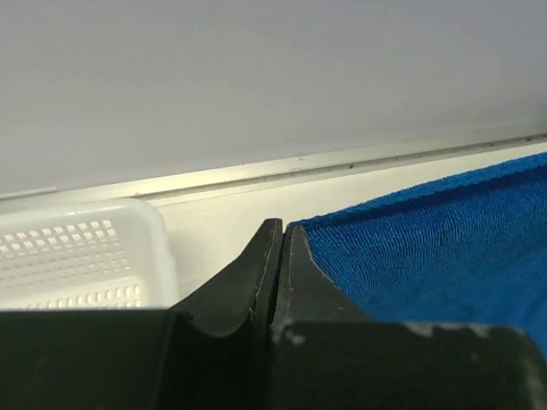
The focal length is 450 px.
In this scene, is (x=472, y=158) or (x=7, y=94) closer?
(x=7, y=94)

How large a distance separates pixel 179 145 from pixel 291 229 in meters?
0.40

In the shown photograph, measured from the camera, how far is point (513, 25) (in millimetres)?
428

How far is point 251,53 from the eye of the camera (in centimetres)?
40.1

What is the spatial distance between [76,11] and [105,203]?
0.16m

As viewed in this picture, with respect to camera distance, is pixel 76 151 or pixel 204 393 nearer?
pixel 204 393

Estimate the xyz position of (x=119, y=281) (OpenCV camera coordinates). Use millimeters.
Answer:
(-159, 79, 476)

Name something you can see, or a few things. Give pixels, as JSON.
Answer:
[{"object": "cloth", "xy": [482, 247]}]

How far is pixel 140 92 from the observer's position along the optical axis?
41.9cm

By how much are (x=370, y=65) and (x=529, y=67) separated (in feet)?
0.68

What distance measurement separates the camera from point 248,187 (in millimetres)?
545

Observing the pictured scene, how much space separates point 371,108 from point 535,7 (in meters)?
0.19

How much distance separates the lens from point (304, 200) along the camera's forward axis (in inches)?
21.13

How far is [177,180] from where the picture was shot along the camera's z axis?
548 millimetres

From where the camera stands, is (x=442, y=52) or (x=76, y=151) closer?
(x=442, y=52)

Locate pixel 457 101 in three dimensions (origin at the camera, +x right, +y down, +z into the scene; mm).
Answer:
(226, -127, 530)

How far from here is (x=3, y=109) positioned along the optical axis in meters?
0.41

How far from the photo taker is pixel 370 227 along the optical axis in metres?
0.17
